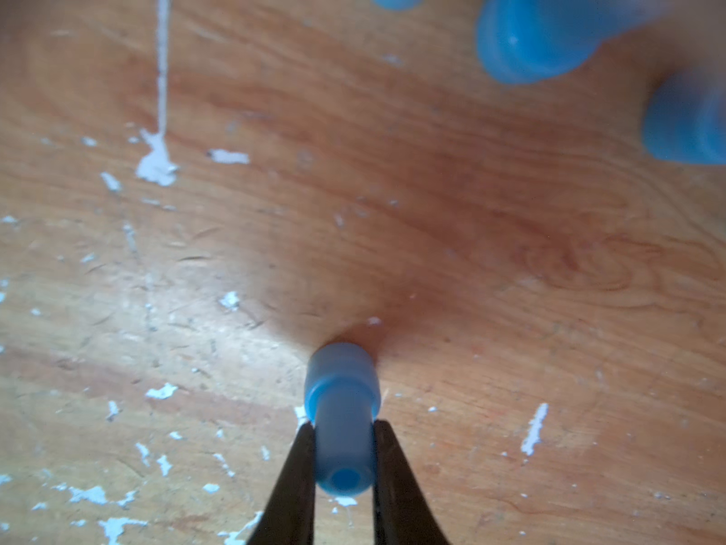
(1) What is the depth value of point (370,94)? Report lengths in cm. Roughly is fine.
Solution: 8 centimetres
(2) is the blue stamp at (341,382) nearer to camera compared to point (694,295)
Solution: yep
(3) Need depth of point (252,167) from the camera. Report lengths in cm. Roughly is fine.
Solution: 9 centimetres
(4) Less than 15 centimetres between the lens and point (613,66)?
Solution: yep
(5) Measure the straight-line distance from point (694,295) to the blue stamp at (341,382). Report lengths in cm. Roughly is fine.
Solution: 14 centimetres
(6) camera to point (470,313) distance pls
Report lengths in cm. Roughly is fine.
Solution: 11 centimetres
